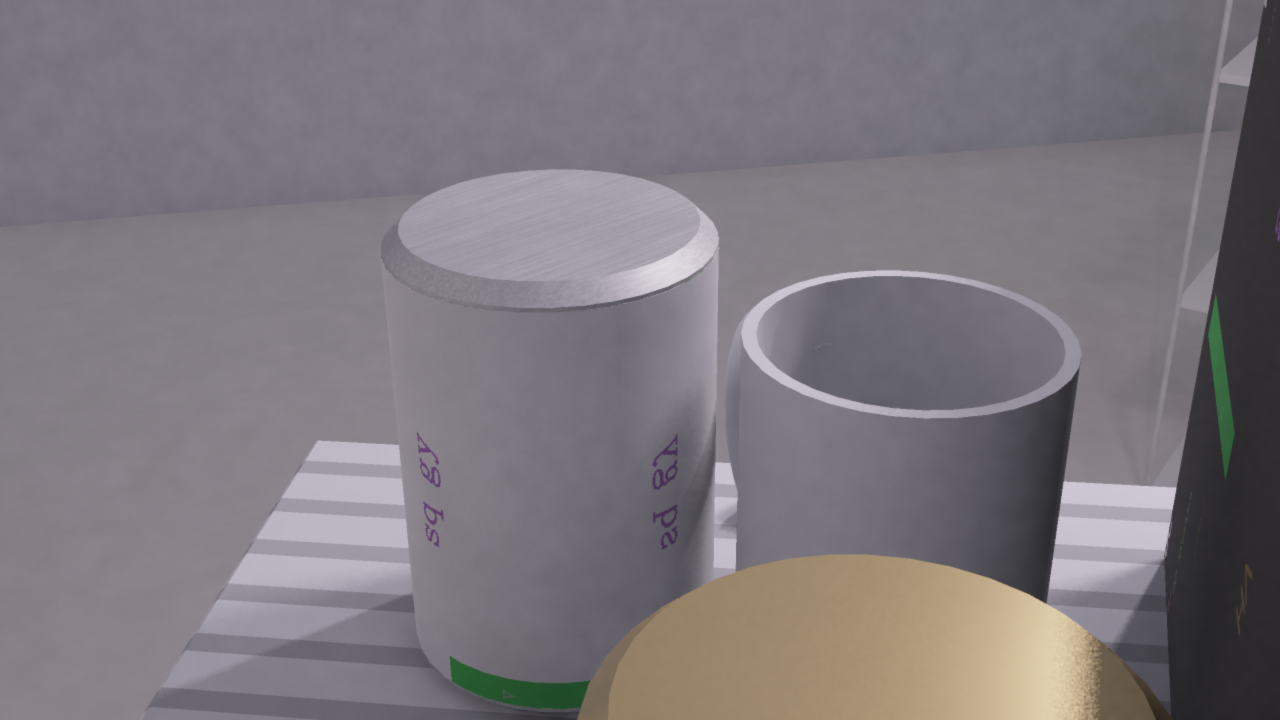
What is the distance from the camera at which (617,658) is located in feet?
0.63

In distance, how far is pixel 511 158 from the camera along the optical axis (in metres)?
3.27

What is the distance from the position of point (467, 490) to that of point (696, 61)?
9.914 ft

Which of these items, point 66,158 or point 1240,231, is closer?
point 1240,231

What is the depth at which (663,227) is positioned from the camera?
32.1 centimetres

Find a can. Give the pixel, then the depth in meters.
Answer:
[551, 421], 0.305 meters

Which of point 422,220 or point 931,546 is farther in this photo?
point 422,220

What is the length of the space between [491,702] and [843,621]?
0.17m

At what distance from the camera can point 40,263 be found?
9.634 ft

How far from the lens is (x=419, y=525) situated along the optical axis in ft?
1.10

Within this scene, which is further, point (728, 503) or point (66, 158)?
point (66, 158)

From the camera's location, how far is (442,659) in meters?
0.35

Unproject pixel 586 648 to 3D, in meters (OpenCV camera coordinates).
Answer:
(-0.012, 0.065, 0.332)

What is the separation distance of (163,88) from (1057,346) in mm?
3005

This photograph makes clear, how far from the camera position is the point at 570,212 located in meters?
0.33

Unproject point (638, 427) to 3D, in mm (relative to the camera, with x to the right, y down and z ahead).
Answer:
(0, 14, 312)

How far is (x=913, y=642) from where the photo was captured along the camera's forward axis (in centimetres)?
19.2

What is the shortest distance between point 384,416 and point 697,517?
2.07 meters
